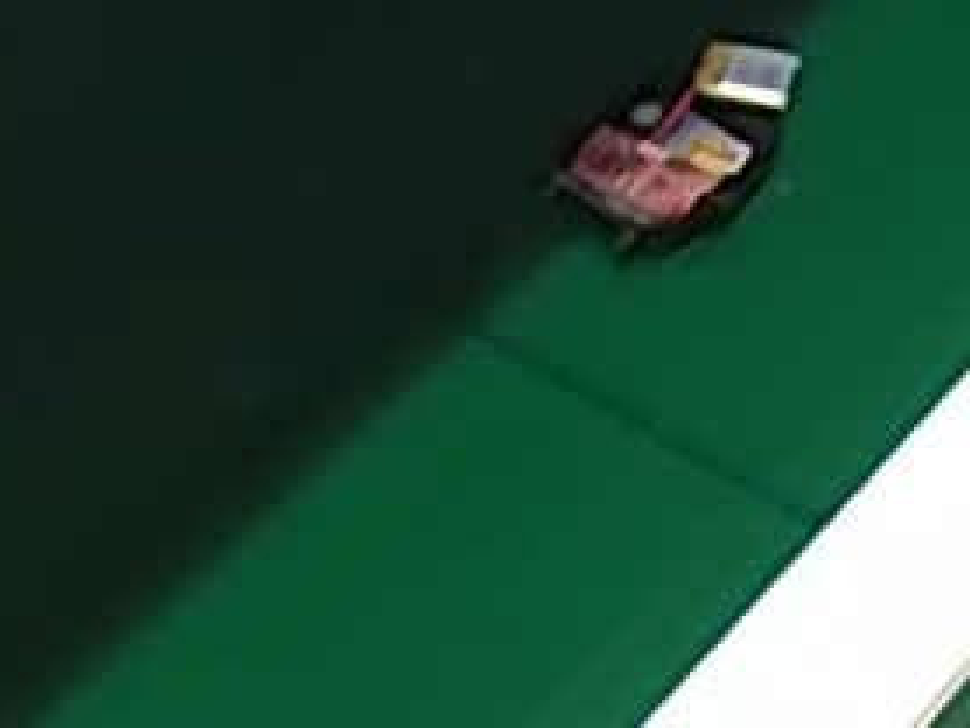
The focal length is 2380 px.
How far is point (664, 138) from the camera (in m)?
0.527
